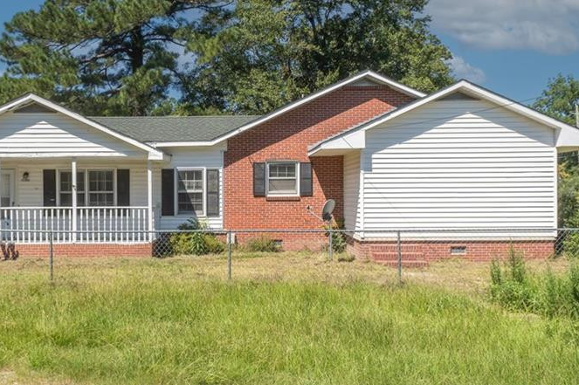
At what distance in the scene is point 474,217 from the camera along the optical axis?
17024mm

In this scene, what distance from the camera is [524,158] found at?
1705 cm

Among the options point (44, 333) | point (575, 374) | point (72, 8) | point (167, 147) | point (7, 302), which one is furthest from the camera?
point (72, 8)

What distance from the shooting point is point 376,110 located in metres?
20.4

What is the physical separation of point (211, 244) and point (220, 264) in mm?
3308

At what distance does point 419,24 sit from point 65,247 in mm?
30261

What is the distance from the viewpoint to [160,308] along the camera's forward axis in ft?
28.9

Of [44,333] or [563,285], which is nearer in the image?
[44,333]

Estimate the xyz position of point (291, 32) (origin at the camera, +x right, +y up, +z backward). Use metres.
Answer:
(0.07, 8.82, -35.99)

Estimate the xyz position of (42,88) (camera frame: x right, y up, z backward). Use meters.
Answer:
(-12.04, 5.08, -30.76)

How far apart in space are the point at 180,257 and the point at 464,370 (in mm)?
11526

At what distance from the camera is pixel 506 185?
17.0 m

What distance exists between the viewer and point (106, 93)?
34586 mm

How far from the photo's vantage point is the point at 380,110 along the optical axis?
2047 centimetres

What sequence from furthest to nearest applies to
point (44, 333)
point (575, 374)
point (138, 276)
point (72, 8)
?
point (72, 8), point (138, 276), point (44, 333), point (575, 374)

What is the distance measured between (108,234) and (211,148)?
13.4 feet

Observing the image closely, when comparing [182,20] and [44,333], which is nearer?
[44,333]

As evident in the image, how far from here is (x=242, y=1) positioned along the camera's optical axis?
1413 inches

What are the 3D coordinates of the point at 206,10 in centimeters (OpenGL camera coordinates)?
(-460, 1009, -3566)

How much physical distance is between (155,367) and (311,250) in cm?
1253

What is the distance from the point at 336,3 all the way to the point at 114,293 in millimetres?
30680

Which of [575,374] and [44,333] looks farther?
[44,333]

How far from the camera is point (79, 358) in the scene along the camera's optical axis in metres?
6.87
